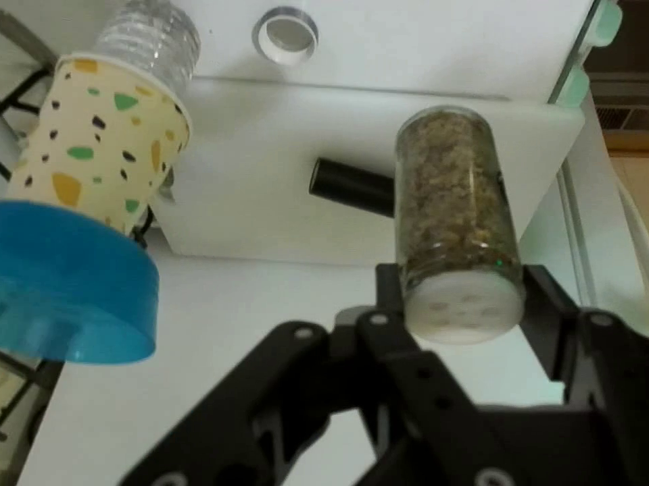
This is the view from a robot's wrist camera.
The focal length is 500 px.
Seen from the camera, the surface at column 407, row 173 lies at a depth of 18.5 cm.
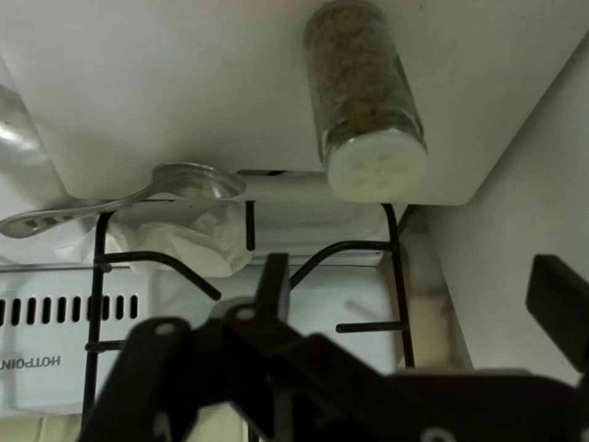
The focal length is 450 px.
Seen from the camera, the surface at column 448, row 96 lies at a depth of 26.1 cm.
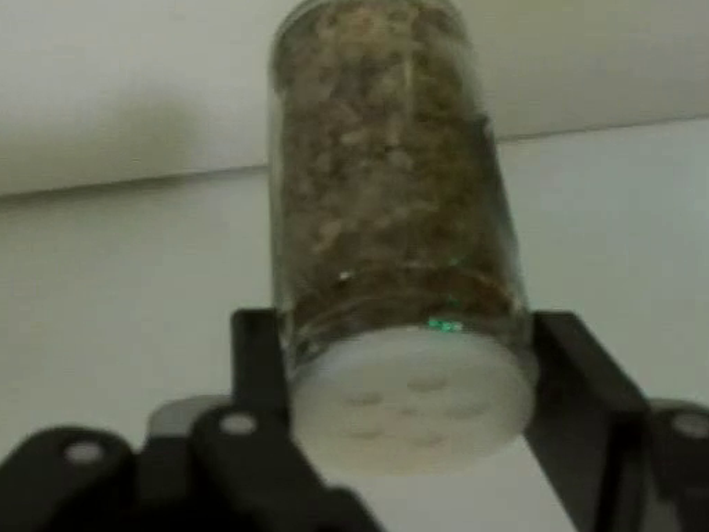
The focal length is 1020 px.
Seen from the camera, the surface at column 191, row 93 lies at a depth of 50.4 cm.
